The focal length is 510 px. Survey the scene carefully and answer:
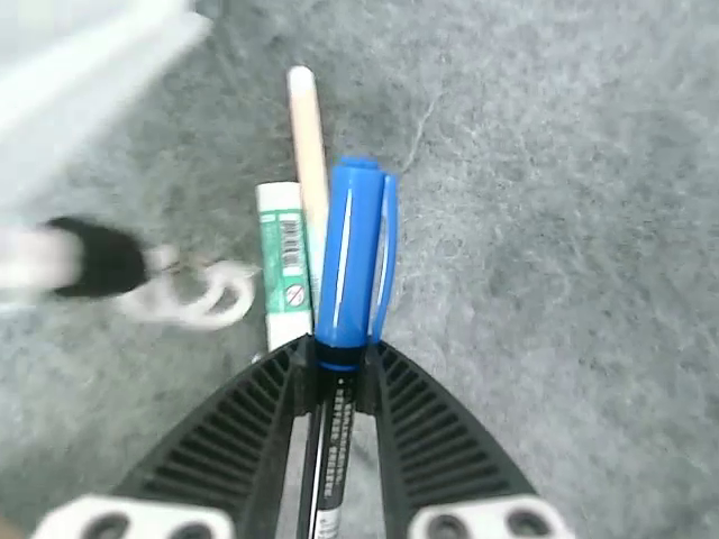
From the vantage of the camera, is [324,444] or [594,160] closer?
[324,444]

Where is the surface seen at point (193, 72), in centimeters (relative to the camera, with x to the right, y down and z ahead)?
(-8.6, -9.7, 25.0)

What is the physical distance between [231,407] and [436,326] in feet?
0.51

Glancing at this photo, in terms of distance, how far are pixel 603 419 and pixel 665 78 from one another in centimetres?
16.7

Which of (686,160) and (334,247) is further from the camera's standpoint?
(686,160)

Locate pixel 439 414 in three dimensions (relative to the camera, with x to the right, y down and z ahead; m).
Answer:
(0.015, 0.030, 0.104)

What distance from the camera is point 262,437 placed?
9.6cm

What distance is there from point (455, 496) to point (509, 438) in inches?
6.89

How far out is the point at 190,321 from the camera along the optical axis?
0.25m

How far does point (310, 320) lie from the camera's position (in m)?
0.24

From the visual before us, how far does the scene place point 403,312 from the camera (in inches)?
9.66

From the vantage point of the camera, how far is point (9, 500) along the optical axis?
25.6 centimetres

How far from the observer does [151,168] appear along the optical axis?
250 mm

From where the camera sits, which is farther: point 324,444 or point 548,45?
point 548,45

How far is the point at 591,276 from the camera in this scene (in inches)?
9.58

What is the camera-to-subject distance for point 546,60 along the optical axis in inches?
9.71

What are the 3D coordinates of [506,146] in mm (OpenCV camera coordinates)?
(66, -60, 245)

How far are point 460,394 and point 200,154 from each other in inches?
6.80

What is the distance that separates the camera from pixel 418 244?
245 mm

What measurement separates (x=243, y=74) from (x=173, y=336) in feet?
0.44

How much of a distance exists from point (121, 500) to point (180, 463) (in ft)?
0.04
